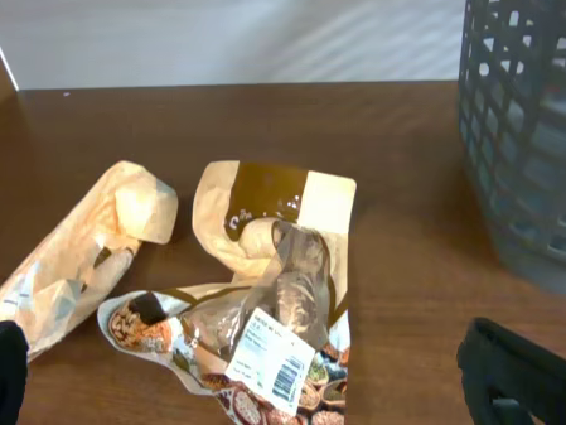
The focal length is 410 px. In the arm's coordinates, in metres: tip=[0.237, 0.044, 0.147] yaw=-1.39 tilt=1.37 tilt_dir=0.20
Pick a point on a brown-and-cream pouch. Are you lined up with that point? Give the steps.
Brown-and-cream pouch: at (247, 336)
Where the gripper would land if lowered vertically: below the picture
Gap right in the picture ≈ -0.015 m
Gap up in the picture ≈ 0.076 m
Picture right, in the arm's axes = (cos(yaw), sin(yaw)) = (cos(-1.39), sin(-1.39)) = (0.180, -0.984)
Picture up, in the arm's axes = (-sin(yaw), cos(yaw)) = (0.984, 0.180)
Move = gap right × picture right + gap up × picture up = -0.015 × (0.180, -0.984) + 0.076 × (0.984, 0.180) = (0.072, 0.028) m
New position = tip + move = (0.237, 0.044) + (0.072, 0.028) = (0.309, 0.072) m
Distance to move = √(0.072² + 0.028²) = 0.077 m
Lined up (within 0.02 m)? 0.077 ≥ 0.02, so no
